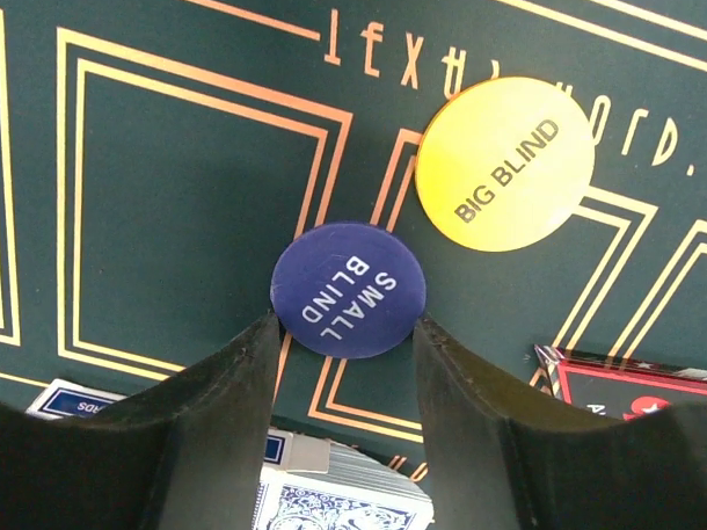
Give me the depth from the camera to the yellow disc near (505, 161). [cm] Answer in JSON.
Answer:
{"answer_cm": 12.3}
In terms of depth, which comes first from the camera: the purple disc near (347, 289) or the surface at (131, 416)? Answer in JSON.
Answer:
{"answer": "surface at (131, 416)"}
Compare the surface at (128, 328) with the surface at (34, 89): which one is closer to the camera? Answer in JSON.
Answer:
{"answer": "surface at (34, 89)"}
